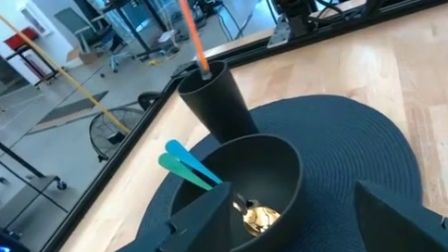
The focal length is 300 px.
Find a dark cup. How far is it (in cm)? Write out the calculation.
Location: (212, 97)
Opposite edges: (197, 116), (241, 94)
Size in the image = √((241 − 197)² + (116 − 94)²) = 49 px
Actual size ≈ 7.0 cm
Distance = focal length × actual size / size in the image = 300 × 7.0 / 49 = 42.9 cm
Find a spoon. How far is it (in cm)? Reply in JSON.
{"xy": [259, 216], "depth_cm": 31.7}
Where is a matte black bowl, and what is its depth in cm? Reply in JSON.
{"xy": [255, 162], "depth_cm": 35.8}
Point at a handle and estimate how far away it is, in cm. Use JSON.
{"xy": [175, 149], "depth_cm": 35.4}
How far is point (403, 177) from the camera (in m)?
0.309
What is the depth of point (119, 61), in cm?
531.3
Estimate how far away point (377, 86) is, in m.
0.447
